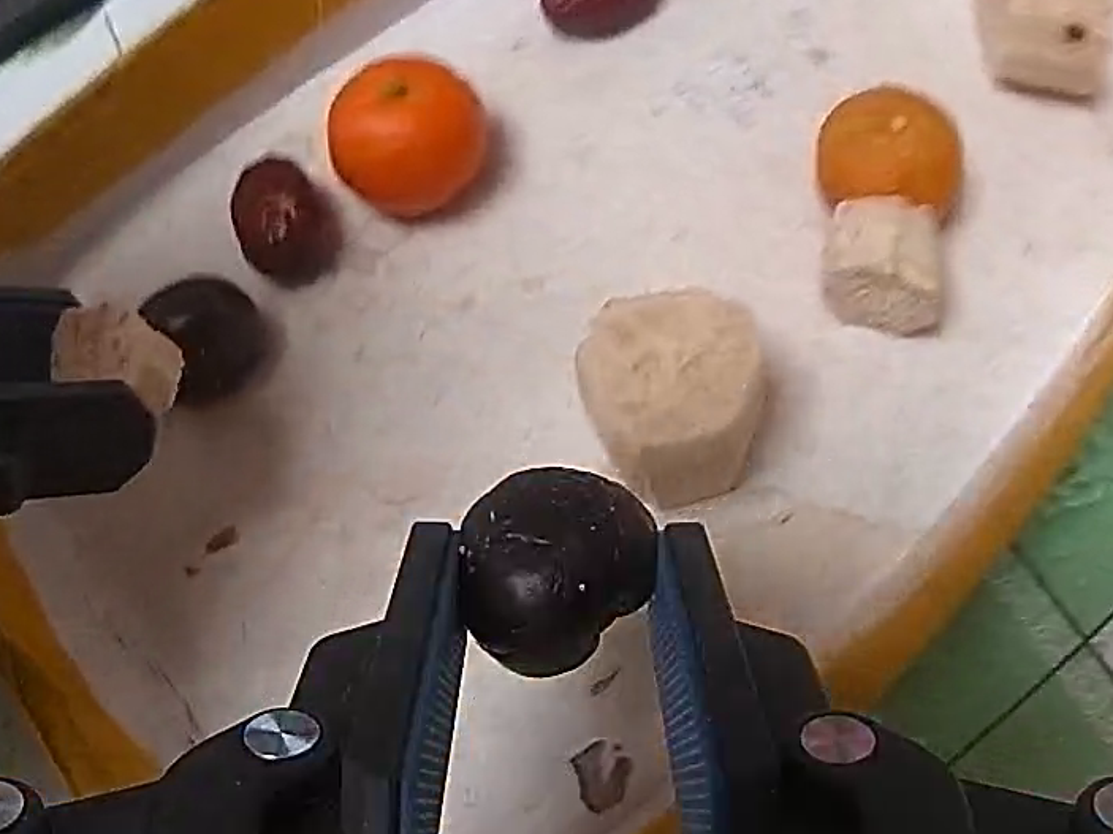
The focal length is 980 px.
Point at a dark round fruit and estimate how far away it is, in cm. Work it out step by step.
Position in the image: (556, 554)
Opposite edges: (485, 495), (608, 625)
Span in the image = sqrt((608 - 485)^2 + (625 - 495)^2) = 179 px
Physical span: about 2.2 cm
Depth = focal length * physical span / span in the image = 980 * 2.2 / 179 = 12.0 cm
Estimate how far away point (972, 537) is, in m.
0.124
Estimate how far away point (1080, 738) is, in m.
0.146
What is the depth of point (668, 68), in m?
0.234
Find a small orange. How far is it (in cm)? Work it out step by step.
Position in the image: (407, 132)
Opposite edges: (349, 77), (465, 192)
Span in the image = sqrt((465 - 349)^2 + (192 - 77)^2) = 163 px
Physical span: about 3.6 cm
Depth = focal length * physical span / span in the image = 980 * 3.6 / 163 = 21.6 cm
